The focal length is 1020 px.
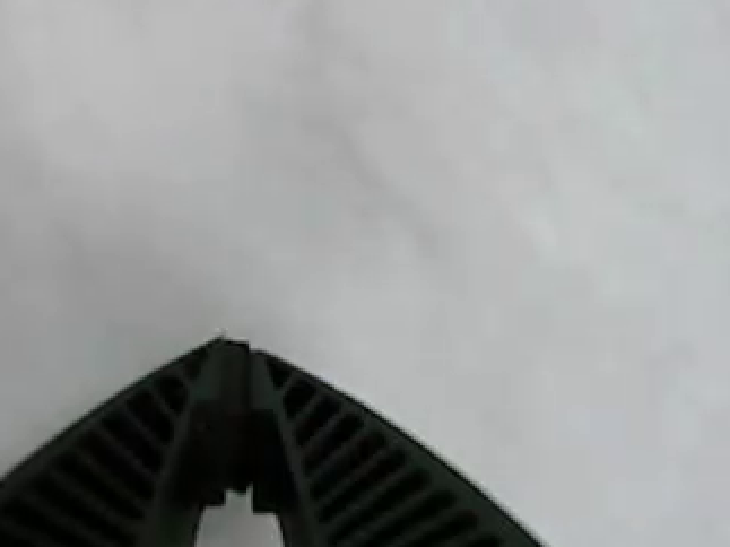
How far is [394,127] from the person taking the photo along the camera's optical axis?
0.397 feet

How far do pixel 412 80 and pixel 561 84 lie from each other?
0.017 meters

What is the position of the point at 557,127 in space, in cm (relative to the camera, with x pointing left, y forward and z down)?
(-2.2, 12.0, -1.7)

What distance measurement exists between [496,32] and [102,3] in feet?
0.154

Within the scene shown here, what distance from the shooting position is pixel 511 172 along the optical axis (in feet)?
0.397

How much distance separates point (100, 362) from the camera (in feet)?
0.418

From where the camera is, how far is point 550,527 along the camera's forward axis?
0.128 m

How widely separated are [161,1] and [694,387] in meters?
0.078

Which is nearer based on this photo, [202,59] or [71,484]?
[71,484]

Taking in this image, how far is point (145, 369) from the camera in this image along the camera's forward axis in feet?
0.417

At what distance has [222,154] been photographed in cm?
12.2

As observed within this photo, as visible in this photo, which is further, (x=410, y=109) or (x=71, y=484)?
(x=410, y=109)

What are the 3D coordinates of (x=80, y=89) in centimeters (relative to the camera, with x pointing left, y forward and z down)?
(3.5, 12.2, -2.2)

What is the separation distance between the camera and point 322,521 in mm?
96

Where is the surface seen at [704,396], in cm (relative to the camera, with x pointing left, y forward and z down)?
(-4.0, 12.4, 1.4)

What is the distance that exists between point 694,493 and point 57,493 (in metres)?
0.075

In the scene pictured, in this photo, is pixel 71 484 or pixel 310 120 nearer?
pixel 71 484

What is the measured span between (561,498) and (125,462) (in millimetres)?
55

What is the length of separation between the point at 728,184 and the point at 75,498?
8.0 cm

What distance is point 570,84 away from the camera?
119mm

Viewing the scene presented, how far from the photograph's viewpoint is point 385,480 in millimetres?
100
